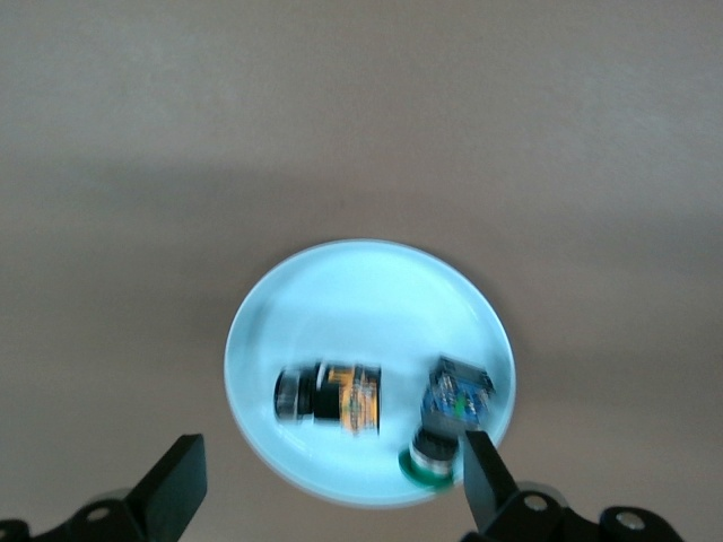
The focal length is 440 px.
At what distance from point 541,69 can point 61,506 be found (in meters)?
0.475

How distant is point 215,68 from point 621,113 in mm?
232

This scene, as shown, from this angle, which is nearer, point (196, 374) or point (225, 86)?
point (225, 86)

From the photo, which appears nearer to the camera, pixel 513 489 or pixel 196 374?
pixel 513 489

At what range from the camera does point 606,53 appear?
231 mm

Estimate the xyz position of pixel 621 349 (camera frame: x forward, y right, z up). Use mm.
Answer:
(272, 161, -46)

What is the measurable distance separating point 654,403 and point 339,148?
256 millimetres

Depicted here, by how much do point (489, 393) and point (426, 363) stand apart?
44 millimetres

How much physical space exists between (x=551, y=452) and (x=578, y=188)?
0.580ft

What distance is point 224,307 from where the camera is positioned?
0.968 ft

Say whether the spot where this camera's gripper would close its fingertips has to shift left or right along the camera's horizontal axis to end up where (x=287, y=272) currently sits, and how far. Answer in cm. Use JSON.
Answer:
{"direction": "left", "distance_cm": 3.8}

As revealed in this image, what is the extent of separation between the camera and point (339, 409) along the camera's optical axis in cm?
26.9

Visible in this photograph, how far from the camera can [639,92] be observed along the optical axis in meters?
0.234

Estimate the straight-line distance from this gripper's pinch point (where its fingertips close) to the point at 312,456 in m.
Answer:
0.163

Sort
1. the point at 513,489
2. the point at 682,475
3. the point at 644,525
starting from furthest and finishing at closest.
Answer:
the point at 682,475, the point at 513,489, the point at 644,525

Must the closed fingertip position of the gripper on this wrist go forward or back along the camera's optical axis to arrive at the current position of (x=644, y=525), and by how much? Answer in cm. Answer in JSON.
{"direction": "back", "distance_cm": 7.2}

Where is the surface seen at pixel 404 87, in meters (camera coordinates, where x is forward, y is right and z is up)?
(0.246, 0.023, 0.107)

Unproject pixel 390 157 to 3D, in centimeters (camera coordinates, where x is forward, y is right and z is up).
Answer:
(25.7, 1.5, 7.0)

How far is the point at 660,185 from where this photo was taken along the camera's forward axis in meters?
0.245

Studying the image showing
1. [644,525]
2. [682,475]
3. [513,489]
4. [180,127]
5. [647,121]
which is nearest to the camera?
[644,525]

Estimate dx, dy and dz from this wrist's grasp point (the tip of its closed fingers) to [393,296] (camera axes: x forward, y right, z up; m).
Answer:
(0.112, 0.028, 0.049)

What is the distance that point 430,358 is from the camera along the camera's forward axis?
0.284m

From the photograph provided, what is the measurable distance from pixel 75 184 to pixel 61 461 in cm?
22.3

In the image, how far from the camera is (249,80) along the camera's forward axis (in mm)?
255

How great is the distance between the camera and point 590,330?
0.271m

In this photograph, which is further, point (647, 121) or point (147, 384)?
point (147, 384)

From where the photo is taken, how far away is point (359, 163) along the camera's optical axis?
0.261 m
